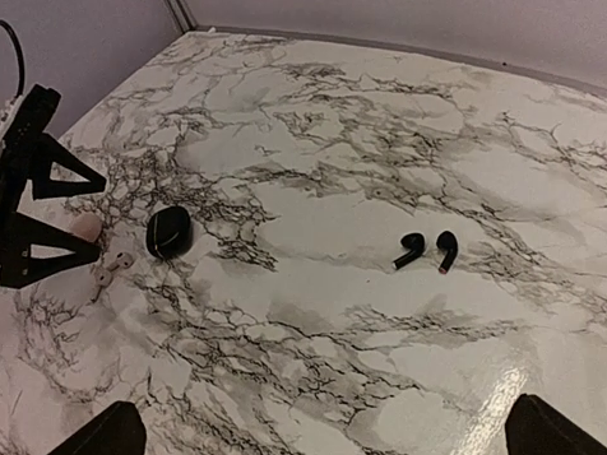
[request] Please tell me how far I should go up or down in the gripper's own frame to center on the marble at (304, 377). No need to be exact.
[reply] 6 inches down
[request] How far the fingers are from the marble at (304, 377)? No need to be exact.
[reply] 8 inches
